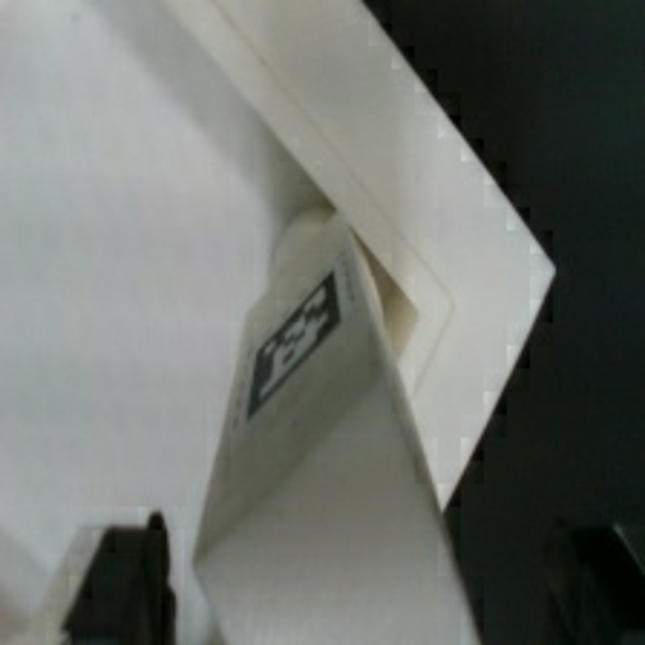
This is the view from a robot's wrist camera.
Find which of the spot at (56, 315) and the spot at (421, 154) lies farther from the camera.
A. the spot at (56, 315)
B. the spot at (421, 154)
A
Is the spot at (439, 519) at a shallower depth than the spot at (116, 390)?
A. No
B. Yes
B
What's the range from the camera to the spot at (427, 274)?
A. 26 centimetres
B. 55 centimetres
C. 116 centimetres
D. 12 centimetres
D
